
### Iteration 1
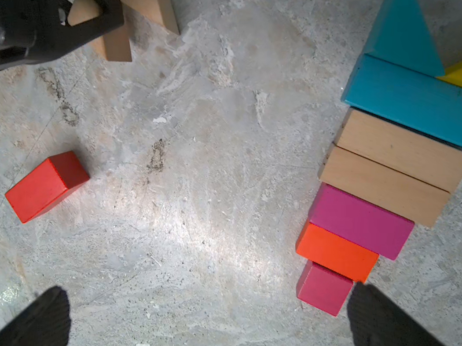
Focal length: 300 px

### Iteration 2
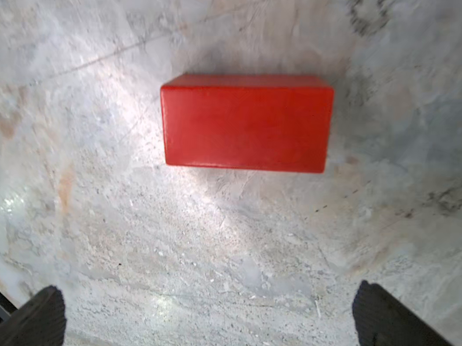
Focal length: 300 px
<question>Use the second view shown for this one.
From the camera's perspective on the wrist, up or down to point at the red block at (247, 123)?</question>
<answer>Up</answer>
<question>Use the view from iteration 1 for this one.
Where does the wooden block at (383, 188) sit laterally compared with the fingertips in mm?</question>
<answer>116 millimetres right</answer>
